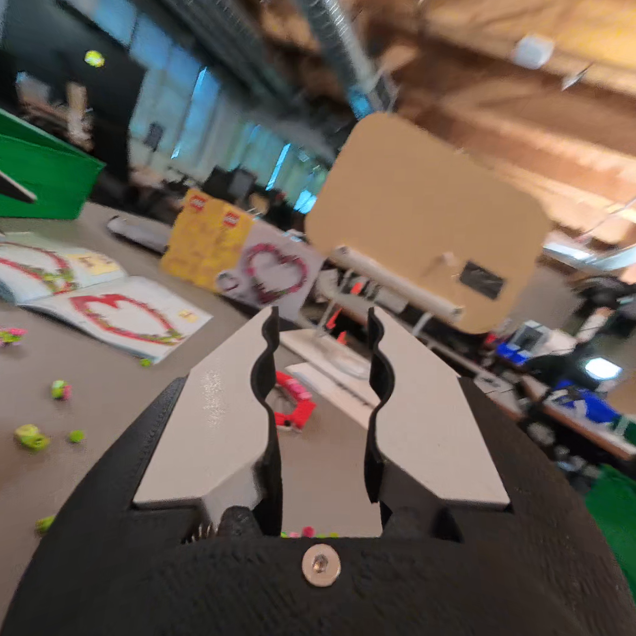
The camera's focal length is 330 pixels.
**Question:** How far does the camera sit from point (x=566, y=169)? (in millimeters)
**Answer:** About 4734 mm from the camera.

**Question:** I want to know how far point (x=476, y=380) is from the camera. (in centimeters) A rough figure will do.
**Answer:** Roughly 173 cm from the viewpoint.

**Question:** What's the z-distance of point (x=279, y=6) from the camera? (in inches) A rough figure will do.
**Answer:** Close to 197 in.

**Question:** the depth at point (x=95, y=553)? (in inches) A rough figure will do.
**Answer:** Approximately 2 in.

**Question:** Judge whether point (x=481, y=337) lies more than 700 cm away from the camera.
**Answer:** no

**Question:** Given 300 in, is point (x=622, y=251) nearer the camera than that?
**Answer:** yes

